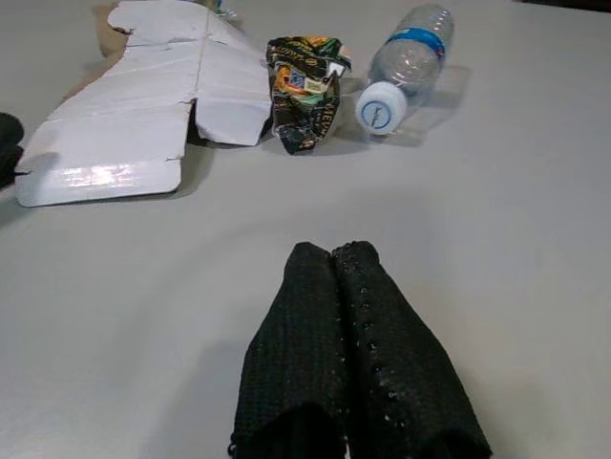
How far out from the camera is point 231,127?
0.240 metres

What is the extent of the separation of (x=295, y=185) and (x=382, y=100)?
0.074 metres

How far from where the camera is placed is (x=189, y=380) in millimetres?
131

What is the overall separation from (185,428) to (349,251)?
0.262ft

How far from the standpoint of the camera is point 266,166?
0.225 metres

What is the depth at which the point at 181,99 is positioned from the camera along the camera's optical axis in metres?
0.246

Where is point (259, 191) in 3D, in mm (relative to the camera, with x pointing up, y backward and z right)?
(18, -208, -24)

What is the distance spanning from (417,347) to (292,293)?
0.93 inches

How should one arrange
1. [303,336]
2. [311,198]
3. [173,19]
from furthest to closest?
[173,19] > [311,198] > [303,336]

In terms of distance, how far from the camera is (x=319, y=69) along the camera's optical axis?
27.5 centimetres

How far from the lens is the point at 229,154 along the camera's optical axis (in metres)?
0.235

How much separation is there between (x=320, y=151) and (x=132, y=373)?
0.512 feet

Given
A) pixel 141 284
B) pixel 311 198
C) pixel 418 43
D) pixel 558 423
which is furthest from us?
pixel 418 43

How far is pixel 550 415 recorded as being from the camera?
0.399 ft

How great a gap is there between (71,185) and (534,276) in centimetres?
23.2

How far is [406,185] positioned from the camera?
0.210 m

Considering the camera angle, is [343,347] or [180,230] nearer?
[343,347]

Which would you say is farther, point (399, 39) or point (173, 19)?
point (173, 19)

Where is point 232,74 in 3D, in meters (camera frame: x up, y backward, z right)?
(0.107, -0.273, -0.050)

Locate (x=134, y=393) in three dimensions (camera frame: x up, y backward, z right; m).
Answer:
(-0.056, -0.128, -0.056)

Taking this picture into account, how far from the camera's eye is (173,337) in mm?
143

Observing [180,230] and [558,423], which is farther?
[180,230]

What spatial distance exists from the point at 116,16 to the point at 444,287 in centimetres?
33.7
